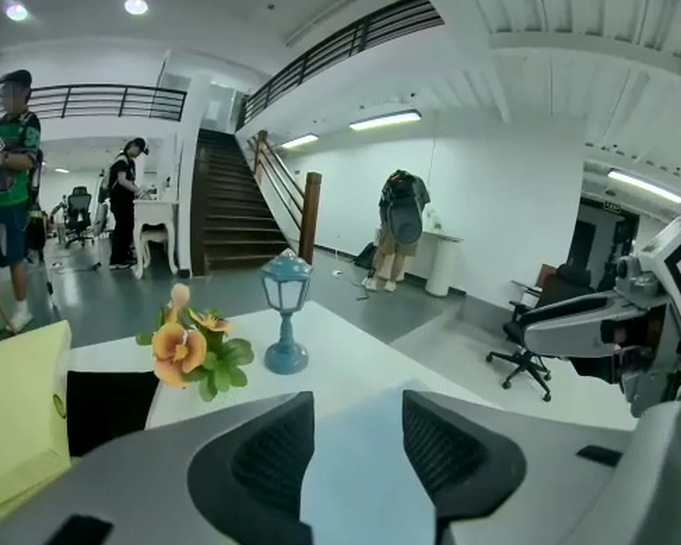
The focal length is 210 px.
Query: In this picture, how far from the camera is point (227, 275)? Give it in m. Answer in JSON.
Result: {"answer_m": 2.16}
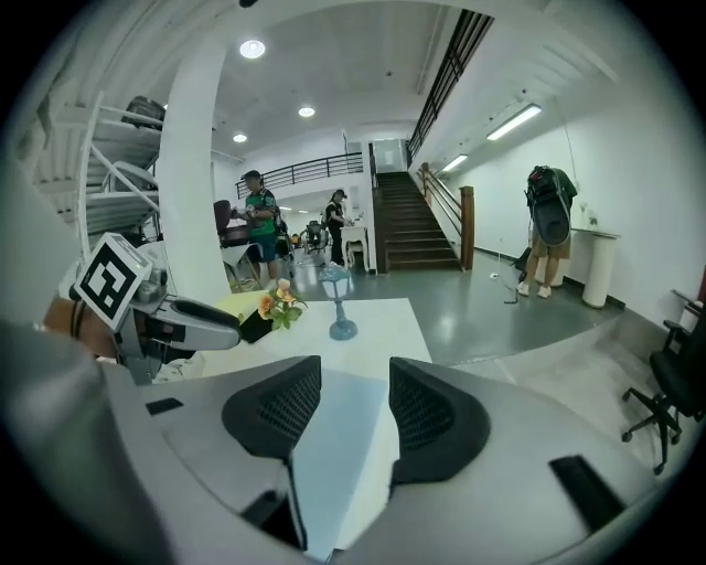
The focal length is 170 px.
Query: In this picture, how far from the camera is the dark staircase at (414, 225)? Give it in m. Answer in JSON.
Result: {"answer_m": 3.28}
